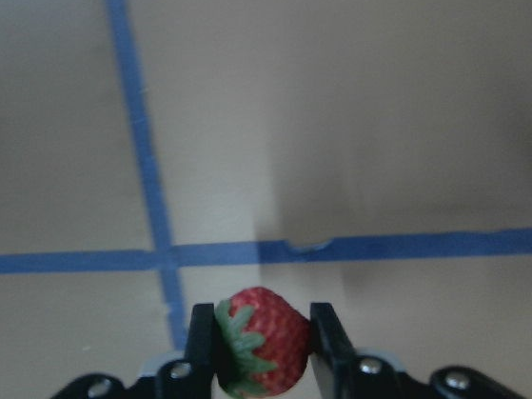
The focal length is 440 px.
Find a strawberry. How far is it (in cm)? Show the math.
Pixel: (264, 331)
Opposite edges: (226, 343), (309, 340)
Apparent span = sqrt((309 - 226)**2 + (343 - 340)**2) = 83 px
Actual span ~ 2.6 cm
Depth = focal length * actual span / apparent span = 440 * 2.6 / 83 = 13.8 cm
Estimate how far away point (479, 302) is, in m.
0.16
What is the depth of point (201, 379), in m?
0.11
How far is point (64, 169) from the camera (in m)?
0.20
